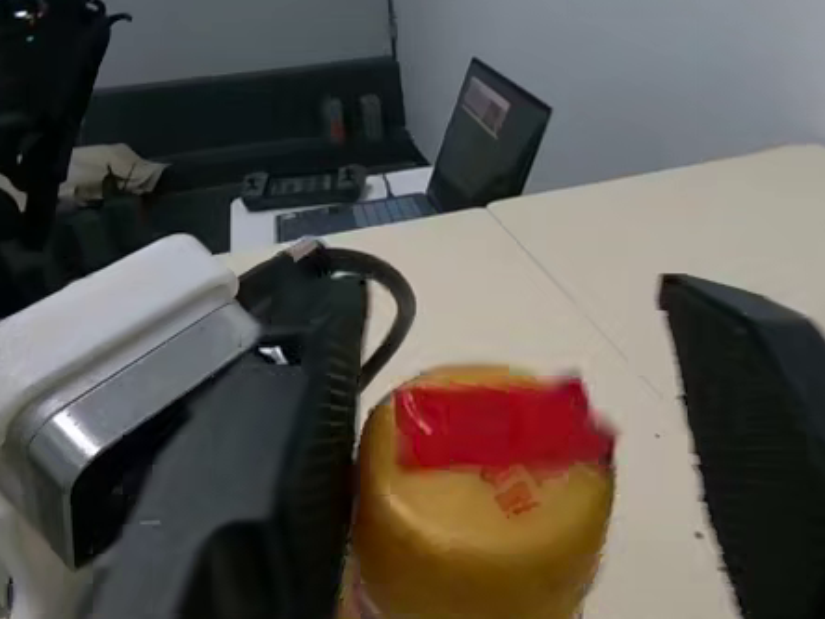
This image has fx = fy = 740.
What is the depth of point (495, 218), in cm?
71.6
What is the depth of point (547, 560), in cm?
8.0
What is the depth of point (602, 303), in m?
0.550
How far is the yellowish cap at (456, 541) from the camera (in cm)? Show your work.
Physical size ≈ 2.8 cm
Opposite edges: (358, 510), (590, 583)
Size in pixels = √((590 − 358)² + (583 − 510)²) = 243 px
Distance = focal length × physical size ÷ size in pixels = 740 × 2.8 ÷ 243 = 8.5 cm
